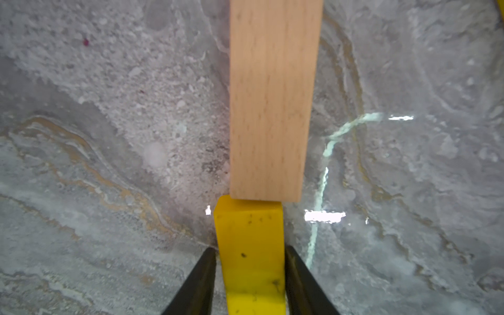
fingertips to the tan wood block at (269, 95): 7.8 centimetres
fingertips to the yellow block at (251, 245): 2.1 centimetres
